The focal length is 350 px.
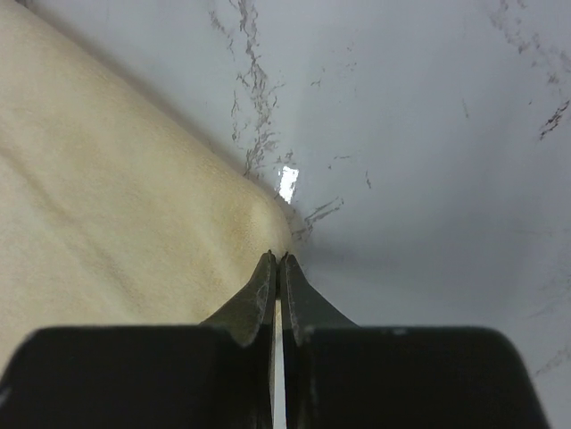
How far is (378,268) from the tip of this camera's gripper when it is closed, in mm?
41

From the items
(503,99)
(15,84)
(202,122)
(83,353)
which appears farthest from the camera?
(15,84)

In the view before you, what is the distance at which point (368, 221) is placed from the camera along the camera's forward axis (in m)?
0.141

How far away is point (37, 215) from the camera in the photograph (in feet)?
0.672

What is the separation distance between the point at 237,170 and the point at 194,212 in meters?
0.030

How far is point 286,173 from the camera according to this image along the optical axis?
15.2cm

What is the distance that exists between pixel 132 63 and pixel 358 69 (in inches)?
4.54

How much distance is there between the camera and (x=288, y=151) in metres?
0.150

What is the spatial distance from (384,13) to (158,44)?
0.107m

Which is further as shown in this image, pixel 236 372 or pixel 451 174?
pixel 451 174

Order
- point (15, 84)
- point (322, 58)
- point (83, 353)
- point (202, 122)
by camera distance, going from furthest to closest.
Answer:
point (15, 84) > point (202, 122) > point (322, 58) > point (83, 353)

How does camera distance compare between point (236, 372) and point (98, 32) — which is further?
point (98, 32)

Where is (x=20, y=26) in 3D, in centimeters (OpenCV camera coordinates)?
(-14.5, -10.4, 19.1)

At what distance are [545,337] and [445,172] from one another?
68mm

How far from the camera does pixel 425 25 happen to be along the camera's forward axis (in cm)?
12.6

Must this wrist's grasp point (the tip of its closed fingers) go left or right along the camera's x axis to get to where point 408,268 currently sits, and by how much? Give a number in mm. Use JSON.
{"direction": "right", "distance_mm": 51}

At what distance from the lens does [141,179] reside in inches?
6.93

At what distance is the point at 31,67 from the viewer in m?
0.192

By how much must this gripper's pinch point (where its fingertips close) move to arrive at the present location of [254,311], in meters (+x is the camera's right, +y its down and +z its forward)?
(-0.005, 0.003, -0.061)

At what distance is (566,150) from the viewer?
0.114 m

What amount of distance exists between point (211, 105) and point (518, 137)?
12.5 centimetres

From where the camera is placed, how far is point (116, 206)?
0.184 metres

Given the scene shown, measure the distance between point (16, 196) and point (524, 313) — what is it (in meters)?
0.266

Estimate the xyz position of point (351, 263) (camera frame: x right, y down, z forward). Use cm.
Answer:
(2.8, 2.0, 14.6)

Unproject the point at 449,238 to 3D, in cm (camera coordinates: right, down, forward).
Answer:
(6.2, 0.9, 13.0)

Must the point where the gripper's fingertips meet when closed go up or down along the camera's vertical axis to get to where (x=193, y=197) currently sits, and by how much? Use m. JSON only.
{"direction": "up", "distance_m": 0.029}

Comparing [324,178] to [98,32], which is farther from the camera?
[98,32]
